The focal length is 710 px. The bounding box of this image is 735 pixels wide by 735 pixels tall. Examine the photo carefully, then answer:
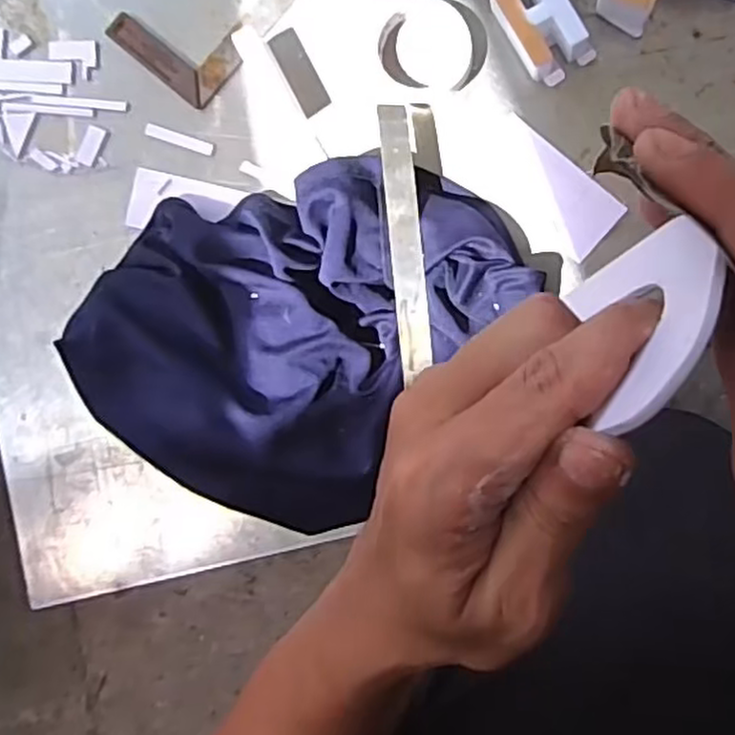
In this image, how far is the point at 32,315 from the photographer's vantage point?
0.713 m

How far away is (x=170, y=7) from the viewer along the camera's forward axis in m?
0.656

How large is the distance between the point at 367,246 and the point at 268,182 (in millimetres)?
126

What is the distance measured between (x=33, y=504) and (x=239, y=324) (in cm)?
26.2

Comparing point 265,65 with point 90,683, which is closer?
point 265,65

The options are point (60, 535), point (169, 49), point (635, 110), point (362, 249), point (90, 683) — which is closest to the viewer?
point (635, 110)

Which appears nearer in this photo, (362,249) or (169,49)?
(362,249)

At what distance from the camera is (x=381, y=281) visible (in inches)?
23.77

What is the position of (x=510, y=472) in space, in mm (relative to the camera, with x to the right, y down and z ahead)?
(36, 24, 175)

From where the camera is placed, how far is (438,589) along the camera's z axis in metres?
0.194

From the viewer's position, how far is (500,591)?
0.189m

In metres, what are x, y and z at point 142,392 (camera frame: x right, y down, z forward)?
(-0.173, 0.013, 0.634)

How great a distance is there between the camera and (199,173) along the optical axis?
26.20 inches

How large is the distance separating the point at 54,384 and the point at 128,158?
8.42 inches

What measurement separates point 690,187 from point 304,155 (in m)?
0.549

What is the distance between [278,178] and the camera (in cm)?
65.5

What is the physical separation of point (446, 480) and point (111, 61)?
0.638 metres

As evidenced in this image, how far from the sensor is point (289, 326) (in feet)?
1.990

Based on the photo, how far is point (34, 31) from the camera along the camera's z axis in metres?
0.692

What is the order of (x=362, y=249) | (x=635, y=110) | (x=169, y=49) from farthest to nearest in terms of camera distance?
(x=169, y=49) → (x=362, y=249) → (x=635, y=110)

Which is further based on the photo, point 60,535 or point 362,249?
point 60,535

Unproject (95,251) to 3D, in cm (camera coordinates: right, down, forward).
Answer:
(-23.7, -11.4, 69.7)

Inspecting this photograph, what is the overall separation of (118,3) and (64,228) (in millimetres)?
213
